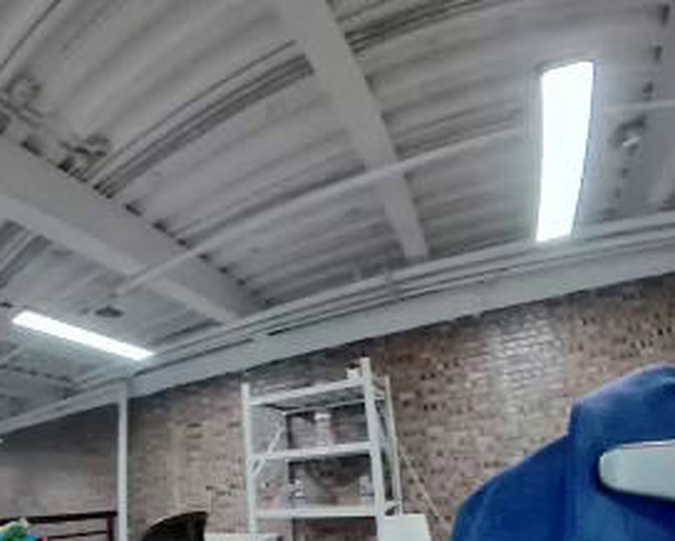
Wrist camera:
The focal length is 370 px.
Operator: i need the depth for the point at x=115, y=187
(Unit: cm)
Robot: 205.5
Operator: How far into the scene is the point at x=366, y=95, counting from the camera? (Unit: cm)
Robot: 161.9
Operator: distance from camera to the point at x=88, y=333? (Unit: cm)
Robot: 236.6
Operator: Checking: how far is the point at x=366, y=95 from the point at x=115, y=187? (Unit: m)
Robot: 1.468
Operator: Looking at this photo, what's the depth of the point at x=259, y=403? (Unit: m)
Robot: 2.598
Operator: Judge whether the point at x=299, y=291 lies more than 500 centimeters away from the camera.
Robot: nope
